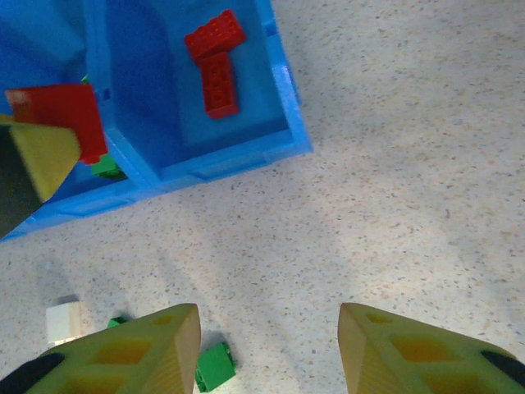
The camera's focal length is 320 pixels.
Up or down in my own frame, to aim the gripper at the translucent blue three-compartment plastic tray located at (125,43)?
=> In the gripper frame, the vertical direction toward the translucent blue three-compartment plastic tray located at (125,43) is up.
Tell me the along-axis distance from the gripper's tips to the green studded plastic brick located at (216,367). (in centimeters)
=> Still 12.3 cm.
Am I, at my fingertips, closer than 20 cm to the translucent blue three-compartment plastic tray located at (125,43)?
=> no
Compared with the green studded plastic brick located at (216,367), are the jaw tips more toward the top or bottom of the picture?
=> The jaw tips are closer to the top edge than the green studded plastic brick located at (216,367).
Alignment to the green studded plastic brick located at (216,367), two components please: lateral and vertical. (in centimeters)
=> The offset is 4.5 cm left and 19.0 cm down.
